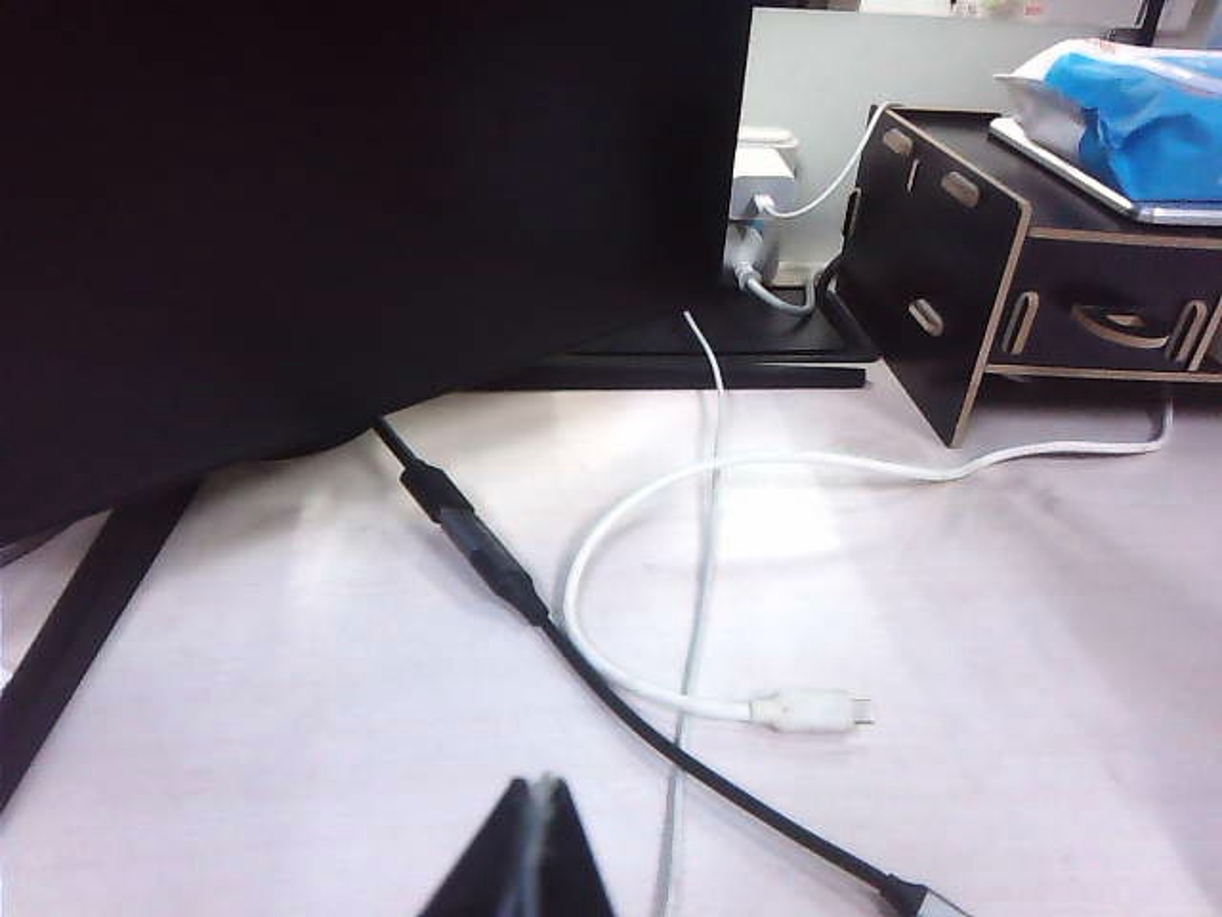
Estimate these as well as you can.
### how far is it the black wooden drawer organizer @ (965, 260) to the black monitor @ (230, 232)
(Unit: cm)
I get 31 cm.

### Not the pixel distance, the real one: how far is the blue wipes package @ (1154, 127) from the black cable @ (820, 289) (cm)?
My estimate is 23 cm.

